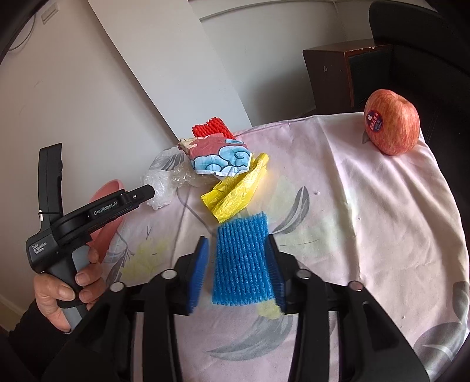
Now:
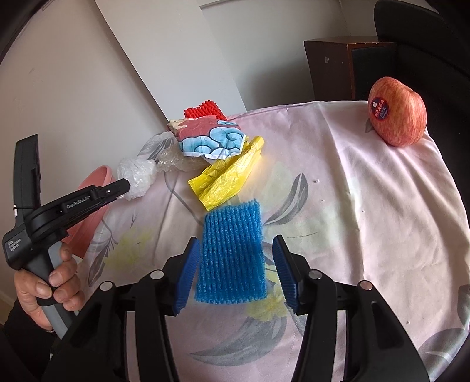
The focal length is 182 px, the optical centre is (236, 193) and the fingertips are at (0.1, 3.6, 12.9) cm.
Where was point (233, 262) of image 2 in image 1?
[244, 268]
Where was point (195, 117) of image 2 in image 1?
[203, 134]
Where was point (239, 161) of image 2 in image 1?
[247, 177]
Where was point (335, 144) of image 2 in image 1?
[333, 157]
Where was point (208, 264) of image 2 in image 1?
[223, 271]
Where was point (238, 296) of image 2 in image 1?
[250, 297]
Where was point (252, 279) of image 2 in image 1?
[261, 282]
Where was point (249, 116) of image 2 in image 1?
[254, 132]
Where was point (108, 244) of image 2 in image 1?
[124, 255]
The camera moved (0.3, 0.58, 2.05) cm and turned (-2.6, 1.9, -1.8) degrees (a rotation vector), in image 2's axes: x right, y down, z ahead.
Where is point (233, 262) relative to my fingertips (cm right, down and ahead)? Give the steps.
Match in image 1: (244, 268)
Lens distortion: small
With the camera's turn undone = (244, 268) rotated by (2.6, -1.9, 1.8) degrees = (236, 259)
Shift in x = 236 - 233 = 3 px, too small to triangulate
Depth by eye ≈ 13.7 cm
Right of the camera ≈ -0.2 cm
Down from the camera ≈ 5.5 cm
From the fingertips = (right, down, depth) - fingertips = (-0.2, 5.5, 13.7) - (0.1, 3.6, 12.9) = (-0.3, 1.9, 0.8) cm
Between the fingers? no
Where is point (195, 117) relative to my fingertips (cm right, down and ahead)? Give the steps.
Match in image 1: (203, 134)
Lens distortion: small
With the camera's turn undone = (203, 134) rotated by (2.6, -1.9, 1.8) degrees = (198, 123)
Shift in y = 123 - 117 = 6 px, too small to triangulate
Depth by eye ≈ 26.6 cm
Right of the camera ≈ -6.5 cm
Down from the camera ≈ -12.2 cm
From the fingertips = (right, down, depth) - fingertips = (-6.5, -12.2, 26.6) - (0.1, 3.6, 12.9) = (-6.6, -15.8, 13.7) cm
Between the fingers? no
